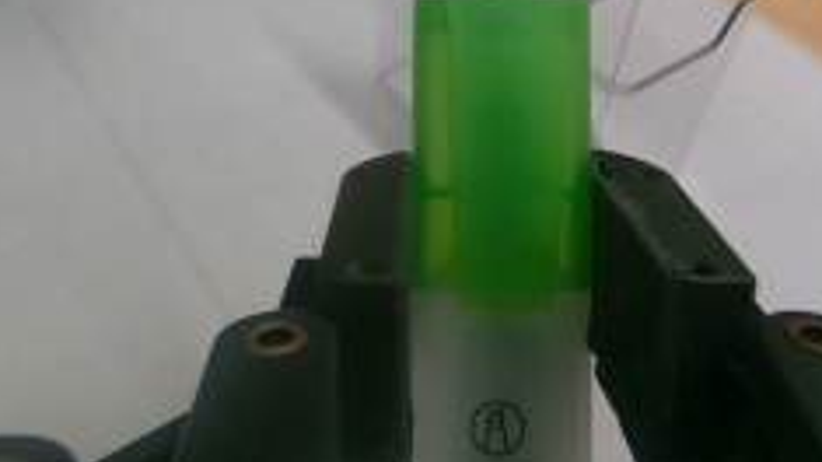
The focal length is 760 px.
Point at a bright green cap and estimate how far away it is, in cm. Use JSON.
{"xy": [501, 176], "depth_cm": 9.2}
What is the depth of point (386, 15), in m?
0.315
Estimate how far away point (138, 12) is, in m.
0.366
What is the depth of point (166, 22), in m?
0.363
